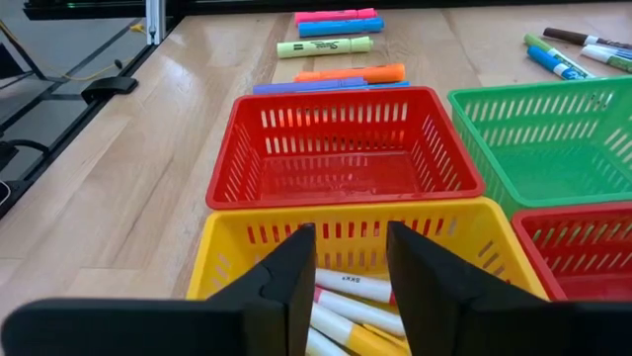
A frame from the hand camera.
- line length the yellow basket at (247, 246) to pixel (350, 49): 308 mm
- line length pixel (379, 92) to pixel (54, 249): 262 mm
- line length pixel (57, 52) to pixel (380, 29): 2863 mm
